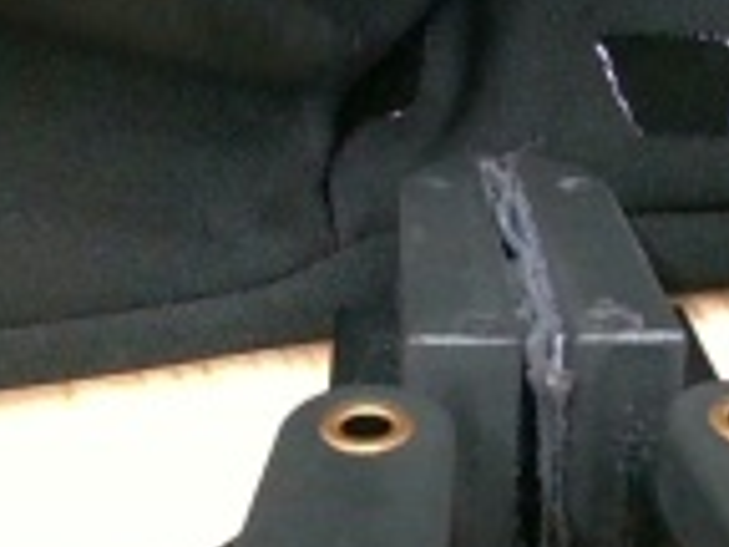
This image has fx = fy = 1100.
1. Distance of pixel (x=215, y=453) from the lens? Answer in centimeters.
10.8
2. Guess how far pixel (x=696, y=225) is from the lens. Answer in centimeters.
11.3
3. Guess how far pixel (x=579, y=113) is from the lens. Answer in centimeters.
11.6
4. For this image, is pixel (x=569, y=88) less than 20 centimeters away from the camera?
Yes.
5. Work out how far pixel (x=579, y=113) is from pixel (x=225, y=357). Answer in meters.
0.045
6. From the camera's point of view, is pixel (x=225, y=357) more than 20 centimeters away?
No.
